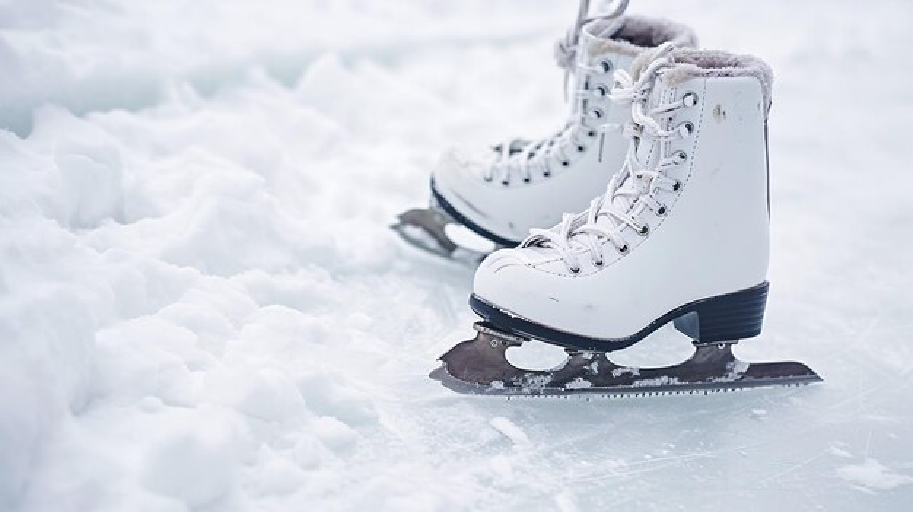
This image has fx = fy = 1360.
- How long is the skate blade at (x=604, y=375) from one end to the other, in inches?
- It's 10.8 inches long.
- What's the z-distance of the skate blade at (x=604, y=375) from the camera, in inches?
- 38.2 inches, roughly.
- Work out how far the skate heel is from the camera's viewpoint. (Unit: inches)
- Approximately 38.7 inches.
- Estimate the distance from the camera to the ice skate at (x=645, y=247). (Unit: inches)
- Maybe 37.4 inches.
- I need the actual distance from the skate blade at (x=604, y=375) to the skate heel at (x=725, y=317), not the on-screen one. (Unit: inches)
- About 3.9 inches apart.
